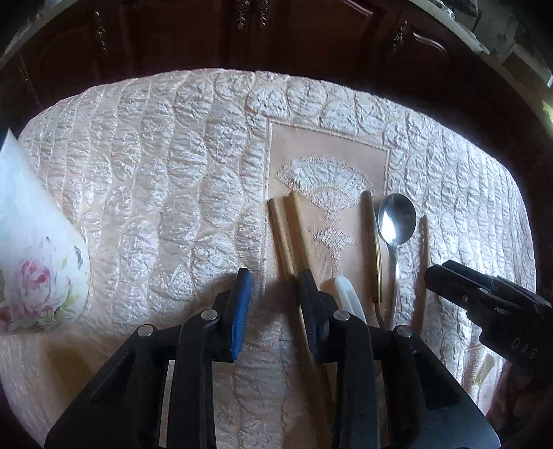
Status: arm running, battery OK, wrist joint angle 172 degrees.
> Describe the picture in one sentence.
A black gripper is over a table with a cream textured cloth, where thin wooden sticks, a metal spoon and other utensils lie near a white floral container.
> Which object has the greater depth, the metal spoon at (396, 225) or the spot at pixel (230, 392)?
The metal spoon at (396, 225)
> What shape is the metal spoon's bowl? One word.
Oval
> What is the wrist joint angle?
172 degrees
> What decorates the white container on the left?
It has pink flowers with green leaves on it.
